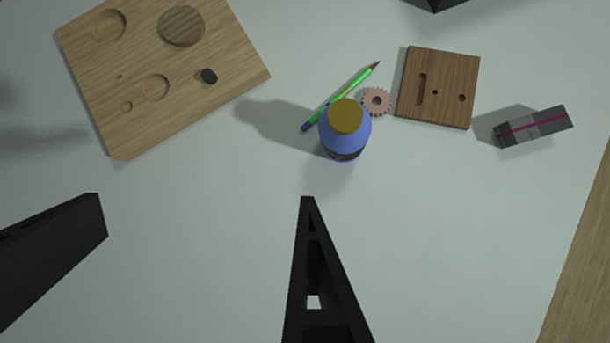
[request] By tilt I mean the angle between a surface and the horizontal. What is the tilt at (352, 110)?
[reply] Approx. 0 deg.
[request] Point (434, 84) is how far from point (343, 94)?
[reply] Approx. 0.11m.
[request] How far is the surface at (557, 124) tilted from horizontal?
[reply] Approx. 0 deg.
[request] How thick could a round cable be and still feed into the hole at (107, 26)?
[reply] Approx. 0.05m.
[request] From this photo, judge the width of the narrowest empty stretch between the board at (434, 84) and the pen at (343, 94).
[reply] Approx. 0.03m.
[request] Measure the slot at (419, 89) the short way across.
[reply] Approx. 0.01m.
